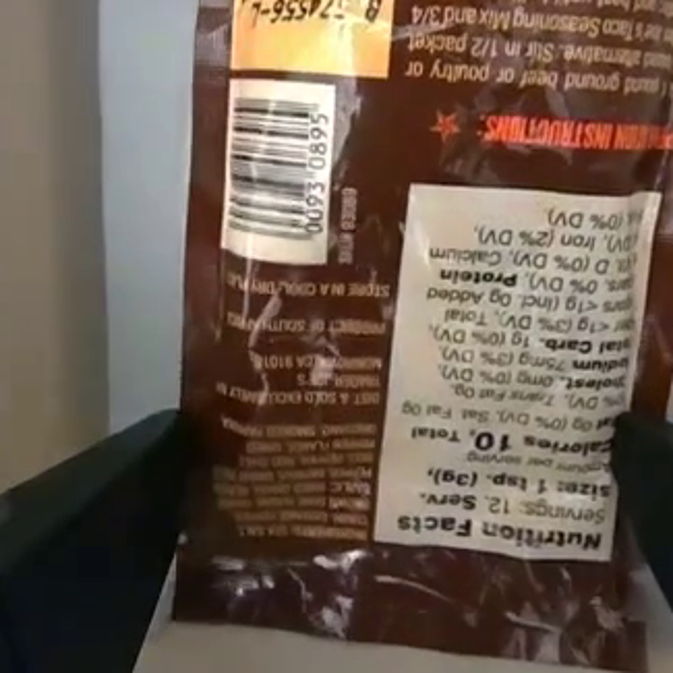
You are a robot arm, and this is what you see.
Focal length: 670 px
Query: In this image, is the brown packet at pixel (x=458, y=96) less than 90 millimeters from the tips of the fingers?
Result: yep
